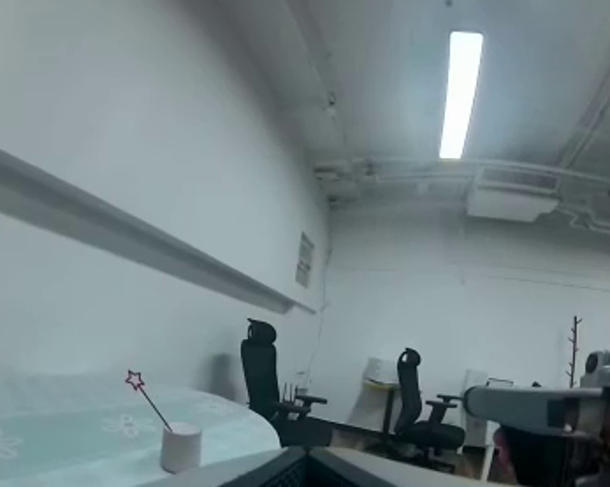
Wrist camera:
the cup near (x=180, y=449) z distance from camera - 39.2 cm
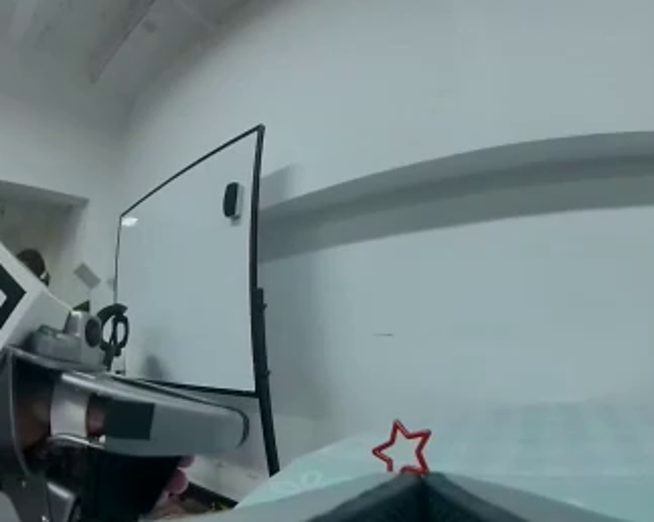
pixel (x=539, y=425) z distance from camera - 52.2 cm
